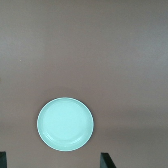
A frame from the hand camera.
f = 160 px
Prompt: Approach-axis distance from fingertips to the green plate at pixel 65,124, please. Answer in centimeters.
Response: 41 cm along the approach axis.

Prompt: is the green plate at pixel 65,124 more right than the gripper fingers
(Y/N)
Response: Y

